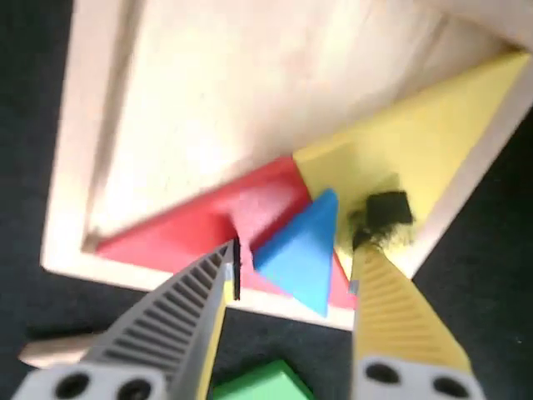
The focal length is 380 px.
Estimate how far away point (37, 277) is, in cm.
12.6
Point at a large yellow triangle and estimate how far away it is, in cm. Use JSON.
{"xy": [411, 146], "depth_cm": 11.1}
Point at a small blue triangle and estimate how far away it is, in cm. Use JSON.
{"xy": [293, 260], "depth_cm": 12.1}
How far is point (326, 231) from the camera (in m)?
0.118
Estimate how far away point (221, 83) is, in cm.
9.9
